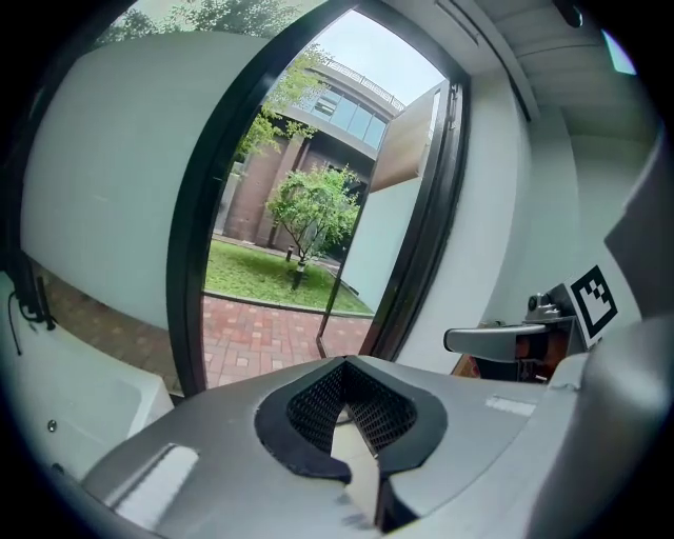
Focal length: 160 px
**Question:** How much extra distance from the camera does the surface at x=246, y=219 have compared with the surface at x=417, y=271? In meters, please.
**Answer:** About 5.14 m

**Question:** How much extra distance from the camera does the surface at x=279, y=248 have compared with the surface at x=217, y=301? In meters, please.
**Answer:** About 4.83 m

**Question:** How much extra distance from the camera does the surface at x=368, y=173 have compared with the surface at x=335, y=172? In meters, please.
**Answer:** About 3.60 m

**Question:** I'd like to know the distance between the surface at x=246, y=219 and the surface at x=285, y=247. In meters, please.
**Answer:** About 2.03 m

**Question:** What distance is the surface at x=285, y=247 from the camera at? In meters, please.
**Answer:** About 6.54 m

